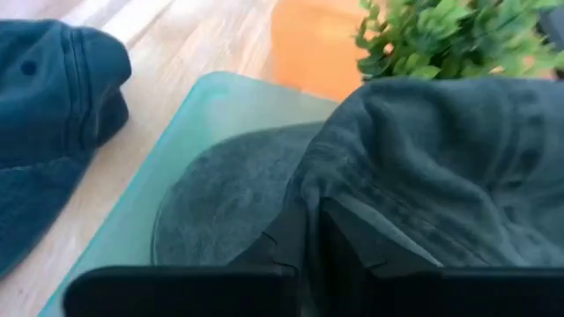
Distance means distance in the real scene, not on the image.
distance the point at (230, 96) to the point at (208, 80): 3 cm
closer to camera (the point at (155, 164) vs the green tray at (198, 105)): The point at (155, 164)
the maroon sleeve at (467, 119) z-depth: Maroon sleeve not visible
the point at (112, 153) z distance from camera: 24 cm
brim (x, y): (211, 207)
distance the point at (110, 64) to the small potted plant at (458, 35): 22 cm
